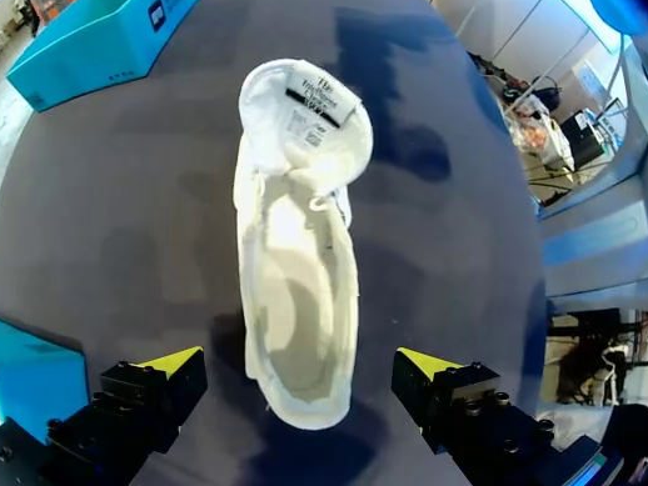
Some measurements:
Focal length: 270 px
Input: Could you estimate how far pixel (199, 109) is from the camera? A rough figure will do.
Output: 28 centimetres.
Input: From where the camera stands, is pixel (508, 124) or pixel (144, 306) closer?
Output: Pixel (144, 306).
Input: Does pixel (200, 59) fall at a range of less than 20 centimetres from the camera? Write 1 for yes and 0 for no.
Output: 0
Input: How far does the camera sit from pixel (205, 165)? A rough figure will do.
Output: 26 centimetres.
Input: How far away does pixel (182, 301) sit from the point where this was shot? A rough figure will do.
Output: 23 centimetres.
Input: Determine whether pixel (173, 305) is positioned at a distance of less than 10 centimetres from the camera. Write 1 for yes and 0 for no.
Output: 0
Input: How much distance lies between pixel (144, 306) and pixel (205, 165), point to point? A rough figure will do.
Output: 17 centimetres.
